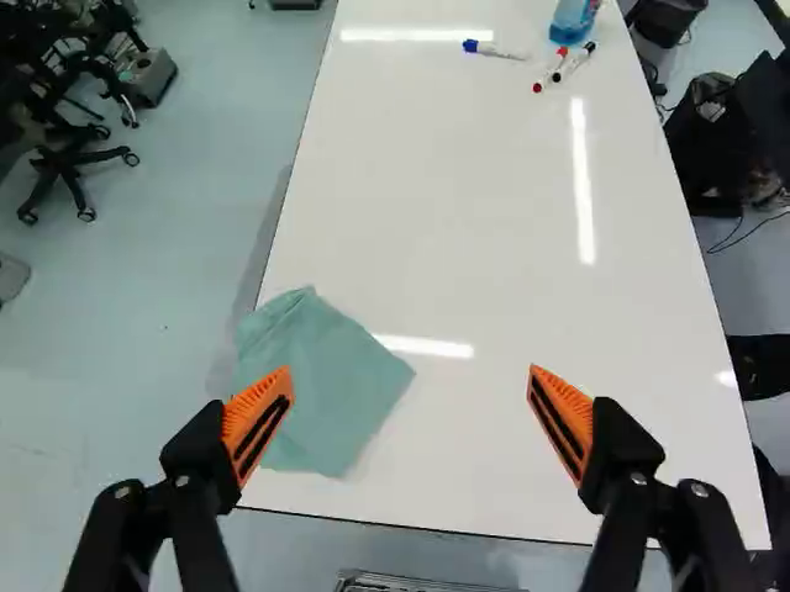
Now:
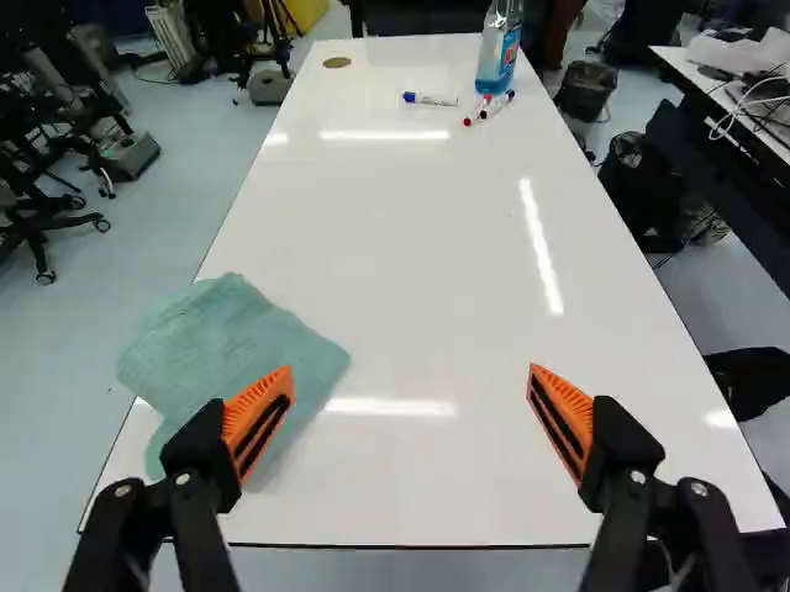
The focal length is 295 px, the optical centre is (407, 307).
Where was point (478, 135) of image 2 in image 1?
[548, 103]
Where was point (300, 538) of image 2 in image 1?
[380, 519]
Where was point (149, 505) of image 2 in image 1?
on the gripper
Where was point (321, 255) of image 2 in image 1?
[382, 261]
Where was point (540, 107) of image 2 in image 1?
[622, 63]
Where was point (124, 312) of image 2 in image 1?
[166, 254]
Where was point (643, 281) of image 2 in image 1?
[701, 309]
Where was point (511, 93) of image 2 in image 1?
[591, 46]
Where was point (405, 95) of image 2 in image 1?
[466, 43]
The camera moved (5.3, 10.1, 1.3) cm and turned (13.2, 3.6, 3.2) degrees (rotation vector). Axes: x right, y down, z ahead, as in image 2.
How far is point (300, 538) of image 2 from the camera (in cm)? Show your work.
In image 1: (380, 519)
Lens distortion: small
With the camera's turn undone = (380, 519) rotated by (-13.2, -3.6, -3.2) degrees = (369, 650)
Parallax in y = 650 - 538 = 112 px
Pixels from centre = 650 - 307 = 343 px
Depth = (focal length × move down - pixels from centre × move ahead) / parallax = (295 × 10.1 - 343 × 1.3) / 112 = (2979.5 - 445.9) / 112 = 2533.6 / 112 = 22.6 cm
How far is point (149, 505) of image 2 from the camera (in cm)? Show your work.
In image 1: it moves with the camera, so can't triangulate
Depth by eye ≈ 10.1 cm
